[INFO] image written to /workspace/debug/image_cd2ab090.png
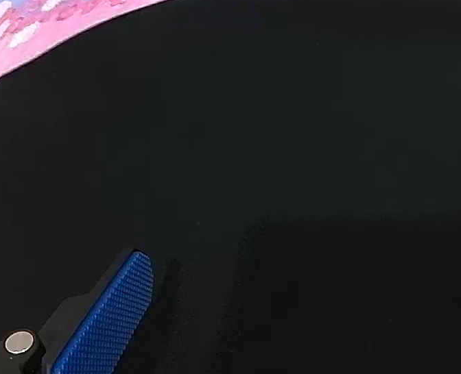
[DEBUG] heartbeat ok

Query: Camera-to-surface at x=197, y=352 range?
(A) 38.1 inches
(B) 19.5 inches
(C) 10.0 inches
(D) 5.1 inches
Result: D
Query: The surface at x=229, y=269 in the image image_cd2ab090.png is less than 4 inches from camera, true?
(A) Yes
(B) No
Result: B
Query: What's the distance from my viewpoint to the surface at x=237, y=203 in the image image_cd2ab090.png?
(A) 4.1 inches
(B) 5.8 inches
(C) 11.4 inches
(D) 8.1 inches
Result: B
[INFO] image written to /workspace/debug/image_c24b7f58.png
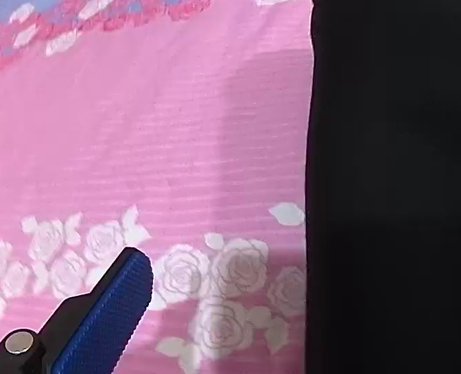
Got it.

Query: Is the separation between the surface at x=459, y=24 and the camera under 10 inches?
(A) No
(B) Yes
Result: B
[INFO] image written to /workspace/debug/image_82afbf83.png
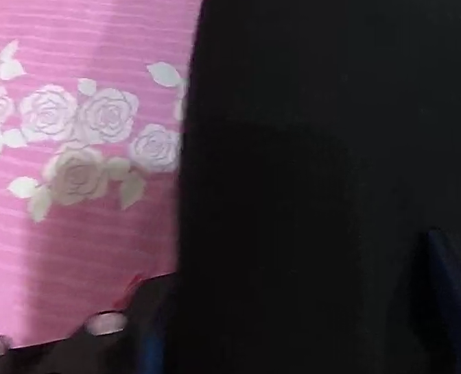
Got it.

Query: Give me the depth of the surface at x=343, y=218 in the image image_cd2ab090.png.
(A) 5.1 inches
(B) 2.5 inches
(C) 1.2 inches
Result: A
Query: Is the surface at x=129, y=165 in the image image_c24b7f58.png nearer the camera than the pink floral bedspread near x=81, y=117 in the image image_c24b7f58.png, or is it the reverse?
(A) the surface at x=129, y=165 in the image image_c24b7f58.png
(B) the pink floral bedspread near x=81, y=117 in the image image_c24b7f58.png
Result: A
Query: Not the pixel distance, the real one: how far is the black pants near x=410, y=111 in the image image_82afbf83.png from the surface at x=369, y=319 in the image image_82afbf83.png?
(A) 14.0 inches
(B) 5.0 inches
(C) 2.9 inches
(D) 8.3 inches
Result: C
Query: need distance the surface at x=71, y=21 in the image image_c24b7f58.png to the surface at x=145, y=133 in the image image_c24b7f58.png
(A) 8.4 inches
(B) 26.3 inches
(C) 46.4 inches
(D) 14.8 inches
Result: A
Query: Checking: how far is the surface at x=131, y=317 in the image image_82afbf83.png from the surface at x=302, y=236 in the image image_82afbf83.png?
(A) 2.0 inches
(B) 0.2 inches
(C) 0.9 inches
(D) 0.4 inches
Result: A
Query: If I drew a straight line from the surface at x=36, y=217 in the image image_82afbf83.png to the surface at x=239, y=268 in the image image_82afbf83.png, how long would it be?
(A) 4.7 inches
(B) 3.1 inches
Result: B
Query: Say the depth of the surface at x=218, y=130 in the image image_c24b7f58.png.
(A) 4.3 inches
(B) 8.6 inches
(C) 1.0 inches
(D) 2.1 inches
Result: B
